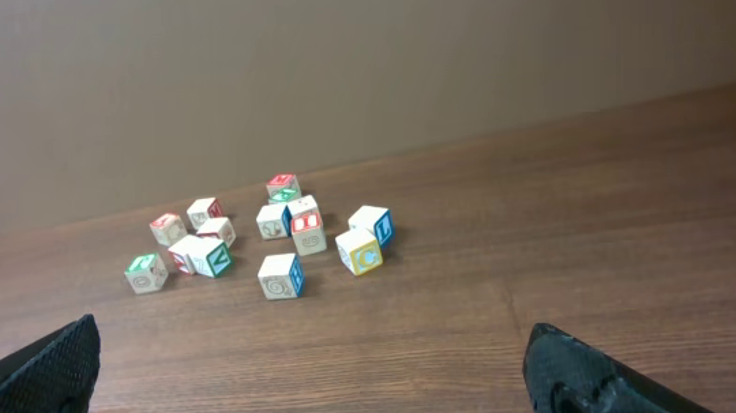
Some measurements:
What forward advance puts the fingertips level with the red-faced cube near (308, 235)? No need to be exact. Approx. 314 millimetres.
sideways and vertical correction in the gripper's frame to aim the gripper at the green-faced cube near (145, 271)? Left 180 millimetres; down 211 millimetres.
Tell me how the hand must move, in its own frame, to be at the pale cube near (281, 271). Left 29 millimetres; down 165 millimetres; forward 252 millimetres.
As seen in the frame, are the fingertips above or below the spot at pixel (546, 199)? Below.
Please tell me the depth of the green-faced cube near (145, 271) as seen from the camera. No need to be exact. Approx. 470 millimetres.
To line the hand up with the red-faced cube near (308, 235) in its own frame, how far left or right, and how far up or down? Left 6 millimetres; down 164 millimetres.
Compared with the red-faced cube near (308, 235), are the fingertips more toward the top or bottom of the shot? Bottom.
